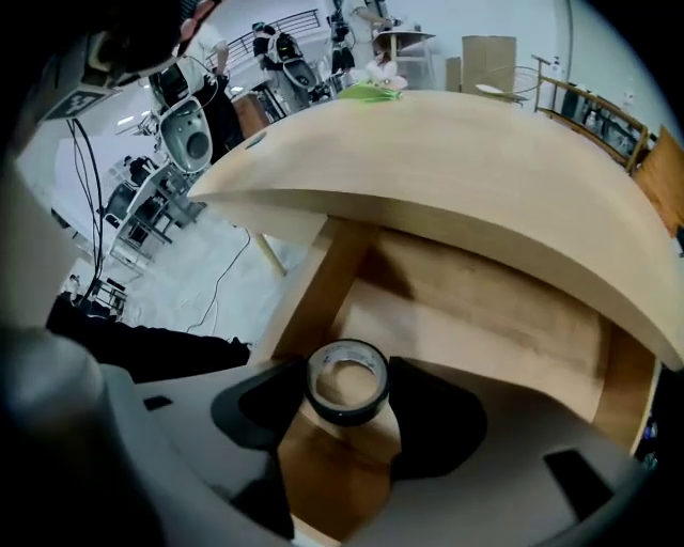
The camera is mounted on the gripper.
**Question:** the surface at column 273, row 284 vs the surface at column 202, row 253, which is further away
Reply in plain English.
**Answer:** Comparing how far the surface at column 273, row 284 and the surface at column 202, row 253 are from the camera, the farther is the surface at column 202, row 253.

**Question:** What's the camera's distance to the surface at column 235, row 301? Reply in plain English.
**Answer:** From the lens, the surface at column 235, row 301 is about 0.712 m away.

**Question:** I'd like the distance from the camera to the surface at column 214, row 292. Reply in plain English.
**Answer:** From the viewpoint of this photo, the surface at column 214, row 292 is 0.801 m away.

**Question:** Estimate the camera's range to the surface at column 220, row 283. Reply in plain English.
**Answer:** Seen from the camera, the surface at column 220, row 283 lies at a depth of 0.815 m.

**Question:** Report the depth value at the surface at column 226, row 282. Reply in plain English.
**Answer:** The distance from the camera to the surface at column 226, row 282 is 0.801 m.

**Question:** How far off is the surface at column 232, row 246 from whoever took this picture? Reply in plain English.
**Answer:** The surface at column 232, row 246 is at a depth of 0.949 m.

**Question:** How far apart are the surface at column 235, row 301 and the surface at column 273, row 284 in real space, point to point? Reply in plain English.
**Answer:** The surface at column 235, row 301 and the surface at column 273, row 284 sit about 0.246 m from each other.

